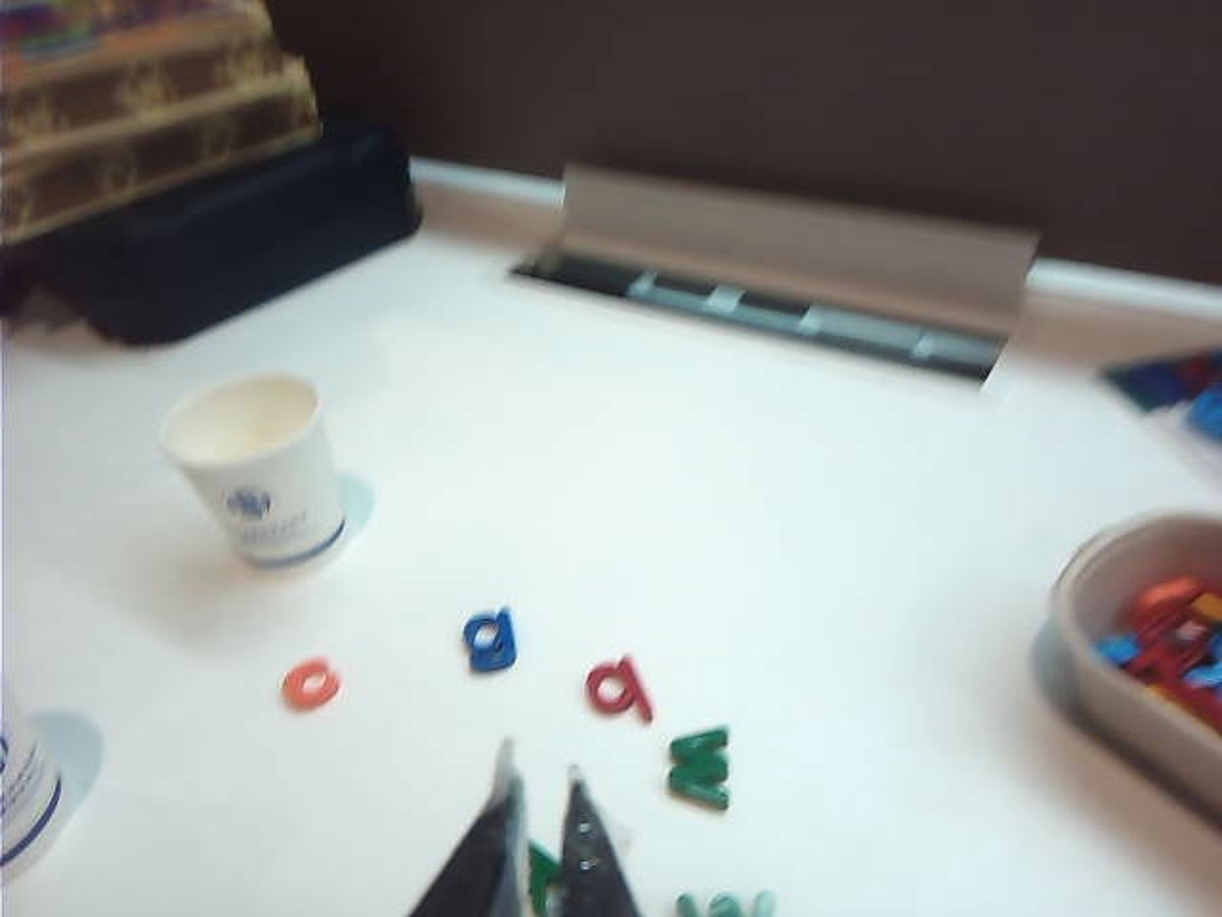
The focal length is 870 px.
In which direction, left or right, would the paper cup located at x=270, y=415 need to slide to be horizontally centred in this wrist-camera image? Answer: Right
Say right or left: which way should the blue logo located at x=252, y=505 move to be centred horizontally in this photo? Answer: Right
